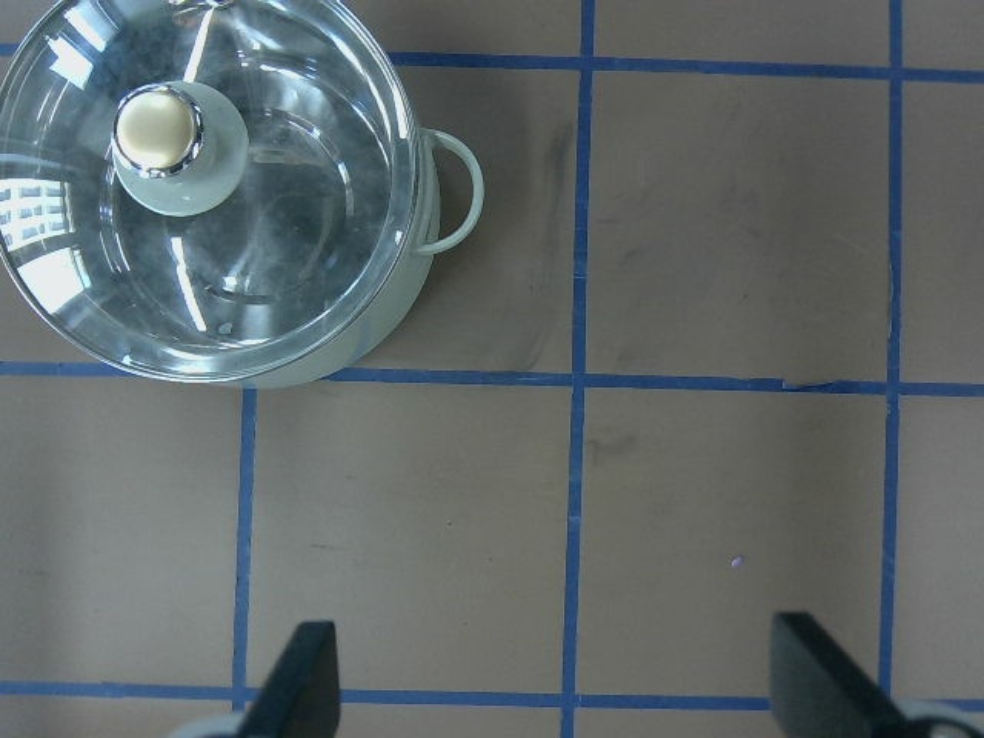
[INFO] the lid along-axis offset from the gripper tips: 20.4 centimetres
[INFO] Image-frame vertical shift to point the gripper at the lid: up
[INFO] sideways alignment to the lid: left 15.3 centimetres
